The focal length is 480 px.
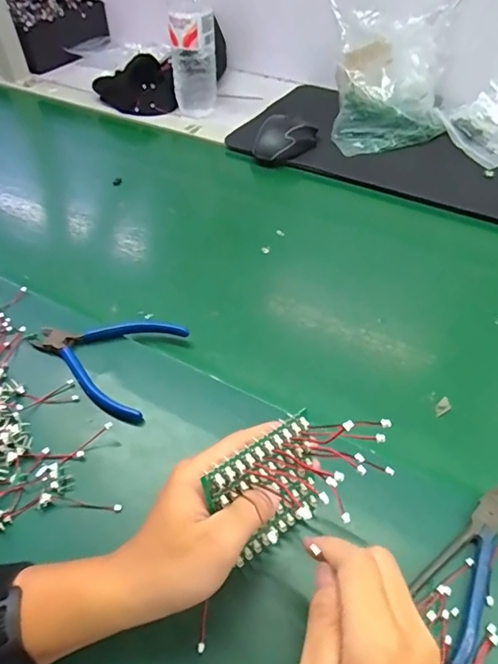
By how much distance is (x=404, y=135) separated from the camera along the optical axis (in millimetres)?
744

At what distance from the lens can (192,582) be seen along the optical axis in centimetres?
26.0

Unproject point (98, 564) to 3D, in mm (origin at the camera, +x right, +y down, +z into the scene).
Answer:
(-87, 135, 276)

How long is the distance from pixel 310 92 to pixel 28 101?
0.54 meters

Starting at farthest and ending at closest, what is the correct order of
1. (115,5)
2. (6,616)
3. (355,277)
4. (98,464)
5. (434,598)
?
(115,5)
(355,277)
(98,464)
(434,598)
(6,616)

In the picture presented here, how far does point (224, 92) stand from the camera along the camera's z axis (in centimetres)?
93.0

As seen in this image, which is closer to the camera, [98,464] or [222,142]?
[98,464]

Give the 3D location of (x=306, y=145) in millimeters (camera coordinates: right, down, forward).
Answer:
(89, -288, 734)

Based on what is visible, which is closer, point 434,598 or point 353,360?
point 434,598

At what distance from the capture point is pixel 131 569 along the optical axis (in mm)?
265

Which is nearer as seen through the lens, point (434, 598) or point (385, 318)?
point (434, 598)

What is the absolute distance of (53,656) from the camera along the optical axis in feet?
0.89

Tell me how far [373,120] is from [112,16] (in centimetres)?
74.5

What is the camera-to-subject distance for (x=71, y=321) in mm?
537

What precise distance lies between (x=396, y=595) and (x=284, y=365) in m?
0.41

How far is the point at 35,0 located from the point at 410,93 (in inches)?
30.39

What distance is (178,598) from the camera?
26.6 centimetres

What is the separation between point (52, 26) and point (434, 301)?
94.6 cm

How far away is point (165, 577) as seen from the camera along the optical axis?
10.19 inches

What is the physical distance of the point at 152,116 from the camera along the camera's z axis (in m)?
0.85

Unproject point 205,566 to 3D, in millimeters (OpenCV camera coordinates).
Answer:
(-24, 127, 259)

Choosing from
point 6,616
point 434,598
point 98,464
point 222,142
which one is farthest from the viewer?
point 222,142

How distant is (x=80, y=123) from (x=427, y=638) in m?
0.96
